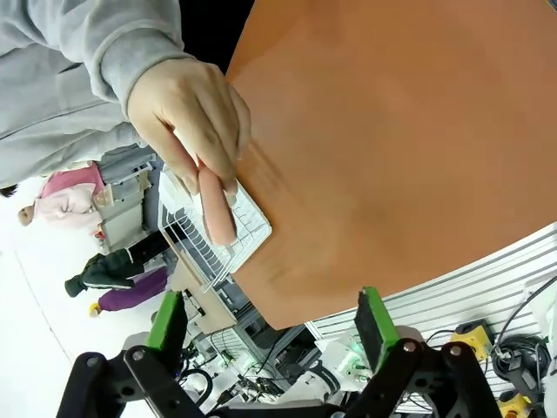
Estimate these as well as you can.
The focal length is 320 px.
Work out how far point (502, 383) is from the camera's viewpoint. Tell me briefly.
Point (502, 383) lies at roughly 0.55 metres from the camera.
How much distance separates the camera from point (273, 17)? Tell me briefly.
The camera is separated from point (273, 17) by 0.48 metres.
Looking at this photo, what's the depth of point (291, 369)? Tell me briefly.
The z-distance from the camera to point (291, 369) is 2.15 metres.
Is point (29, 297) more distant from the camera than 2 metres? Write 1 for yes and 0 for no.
1
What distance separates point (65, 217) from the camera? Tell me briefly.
The camera depth at point (65, 217) is 2.14 metres.
